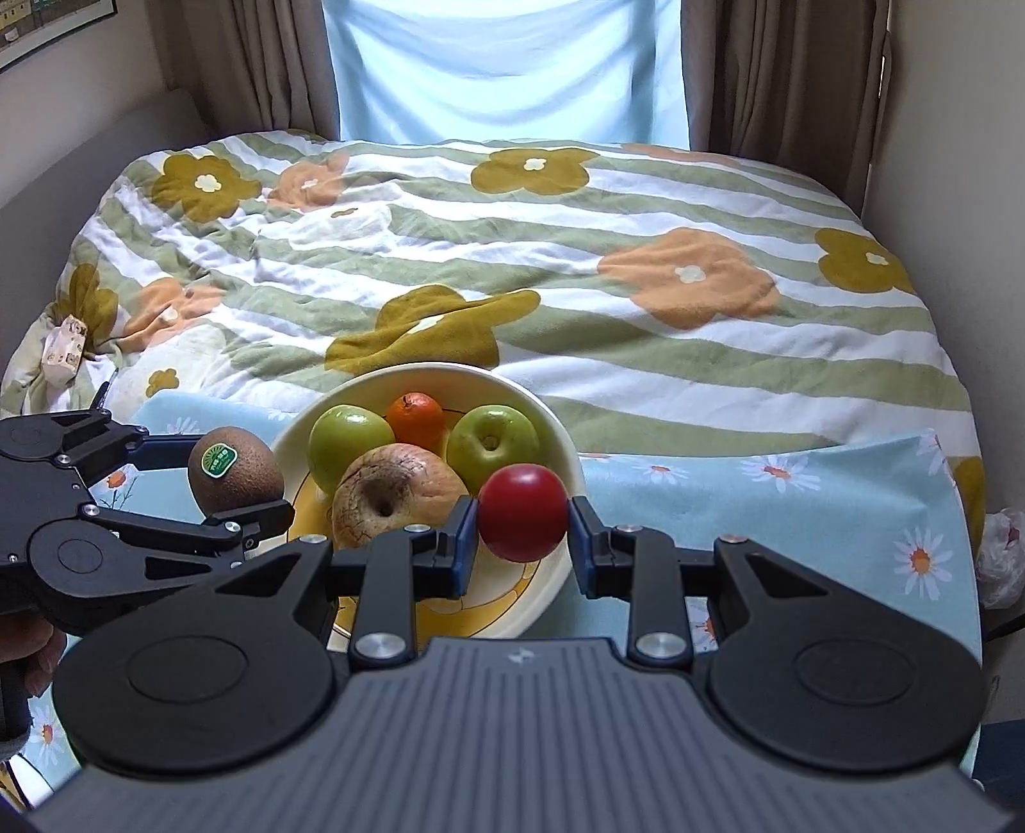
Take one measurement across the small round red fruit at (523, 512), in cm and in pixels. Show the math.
Actual span ≈ 2.9 cm
Edge pixels: (523, 463), (523, 562)
Span in the image = 562 - 463 = 99 px
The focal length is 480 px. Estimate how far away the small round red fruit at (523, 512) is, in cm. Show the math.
Distance from the camera = focal length · actual span / span in the image = 480 · 2.9 / 99 = 14.1 cm
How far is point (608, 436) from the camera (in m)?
0.519
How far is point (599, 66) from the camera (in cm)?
112.5
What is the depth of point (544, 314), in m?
0.620
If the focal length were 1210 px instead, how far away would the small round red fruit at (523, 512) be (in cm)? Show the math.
Distance from the camera = focal length · actual span / span in the image = 1210 · 2.9 / 99 = 35.4 cm
